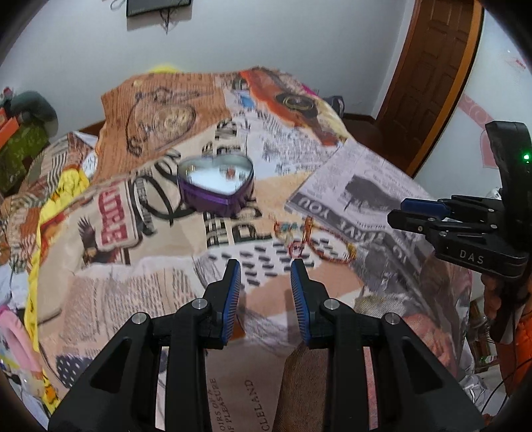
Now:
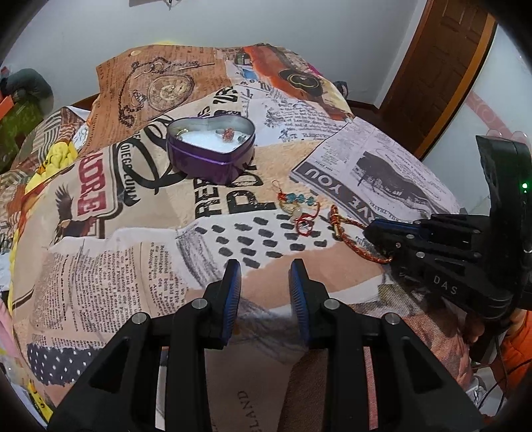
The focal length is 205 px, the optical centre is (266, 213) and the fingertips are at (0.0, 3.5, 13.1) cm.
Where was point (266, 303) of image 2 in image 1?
[265, 312]
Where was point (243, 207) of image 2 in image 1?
[246, 238]
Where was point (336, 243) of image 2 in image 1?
[322, 263]
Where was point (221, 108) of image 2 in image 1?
[222, 143]
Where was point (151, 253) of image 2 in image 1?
[173, 276]
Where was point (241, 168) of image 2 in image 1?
[243, 200]
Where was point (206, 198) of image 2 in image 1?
[215, 231]
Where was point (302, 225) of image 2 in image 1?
[294, 249]
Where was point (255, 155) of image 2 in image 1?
[254, 188]
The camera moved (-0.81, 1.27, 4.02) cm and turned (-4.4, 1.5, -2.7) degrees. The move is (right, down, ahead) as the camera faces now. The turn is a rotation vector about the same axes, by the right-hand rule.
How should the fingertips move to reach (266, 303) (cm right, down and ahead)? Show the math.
In image 1: (265, 312)
Lens distortion: too large to triangulate
Estimated depth ≈ 11.3 cm
Right of the camera ≈ 0.0 cm
Down from the camera ≈ 5.3 cm
Offset = (right, down, depth) - fingertips = (0.0, 5.3, 11.3) - (0.0, 3.5, 13.1) = (0.0, 1.8, -1.8) cm
Is that point where the fingertips would close? maybe
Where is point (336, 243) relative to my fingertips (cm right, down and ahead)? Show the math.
In image 1: (322, 263)
Lens distortion: small
Corrected for the turn = (322, 263) rotated by (4.4, -1.5, 2.7) degrees = (313, 249)
Shift in x = 313 - 336 = -23 px
Pixels from centre = 313 - 266 = 47 px
Depth = (focal length · move right - pixels from centre · move ahead) / shift = (205 · (-0.81) - 47 · 4.02) / (-23) = (-166.05 - 188.94) / (-23) = -354.99 / (-23) = 15.4 cm
Right of the camera ≈ 5.5 cm
Down from the camera ≈ 2.3 cm
Offset = (right, down, depth) - fingertips = (5.5, 2.3, 15.4) - (0.0, 3.5, 13.1) = (5.5, -1.2, 2.3) cm
Is that point where the fingertips would close? no
